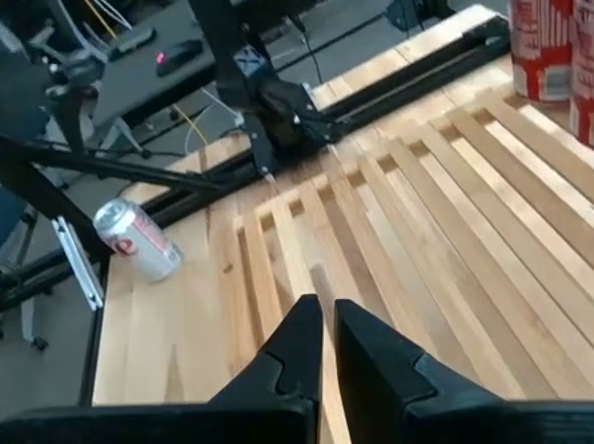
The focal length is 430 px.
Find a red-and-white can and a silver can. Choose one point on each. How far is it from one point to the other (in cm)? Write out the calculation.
Red-and-white can: pixel (549, 51), depth ~ 27.6 cm
Silver can: pixel (132, 234), depth ~ 57.1 cm
Difference in the image plane ~ 39.9 cm
Depth difference = 57.1 - 27.6 = 29.5 cm
Distance = sqrt(difference in the image plane**2 + depth difference**2) = sqrt(39.9**2 + 29.5**2) = 49.6 cm
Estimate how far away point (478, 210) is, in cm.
28.1
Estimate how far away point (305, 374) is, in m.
0.066
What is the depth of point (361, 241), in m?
0.304
